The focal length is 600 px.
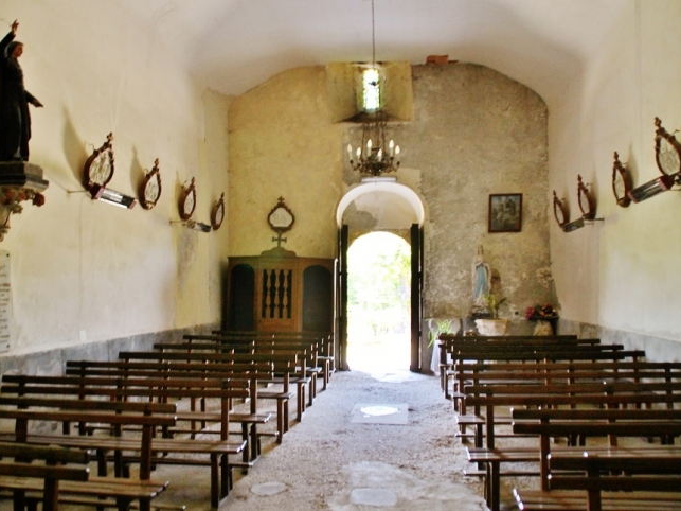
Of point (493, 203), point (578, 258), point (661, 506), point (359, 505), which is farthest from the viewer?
point (493, 203)

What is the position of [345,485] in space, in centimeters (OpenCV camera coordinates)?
(4, 168, 442)

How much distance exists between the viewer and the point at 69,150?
5887 mm

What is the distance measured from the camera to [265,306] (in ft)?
33.1

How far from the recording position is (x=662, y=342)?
20.5ft

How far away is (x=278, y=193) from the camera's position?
1114 centimetres

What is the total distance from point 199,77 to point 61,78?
4092mm

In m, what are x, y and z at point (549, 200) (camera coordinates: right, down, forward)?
(3.69, -0.96, 10.76)

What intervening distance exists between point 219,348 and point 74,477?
4847 mm

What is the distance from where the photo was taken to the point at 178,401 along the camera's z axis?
296 inches

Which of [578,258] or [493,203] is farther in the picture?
[493,203]

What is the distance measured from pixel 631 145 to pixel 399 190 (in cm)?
486

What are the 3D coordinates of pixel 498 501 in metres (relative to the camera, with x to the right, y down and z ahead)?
(0.99, 1.54, 3.80)

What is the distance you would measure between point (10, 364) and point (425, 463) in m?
3.50

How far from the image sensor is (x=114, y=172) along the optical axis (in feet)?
22.2

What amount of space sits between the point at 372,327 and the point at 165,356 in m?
12.3

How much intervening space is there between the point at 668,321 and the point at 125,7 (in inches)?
272

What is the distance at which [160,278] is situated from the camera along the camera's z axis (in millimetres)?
7930

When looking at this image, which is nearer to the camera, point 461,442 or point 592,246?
point 461,442

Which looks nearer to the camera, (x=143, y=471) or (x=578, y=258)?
(x=143, y=471)

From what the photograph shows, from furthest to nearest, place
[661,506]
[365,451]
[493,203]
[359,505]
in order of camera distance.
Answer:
[493,203] > [365,451] > [359,505] > [661,506]

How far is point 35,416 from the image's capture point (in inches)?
127

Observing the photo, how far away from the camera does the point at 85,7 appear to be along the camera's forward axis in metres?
6.22
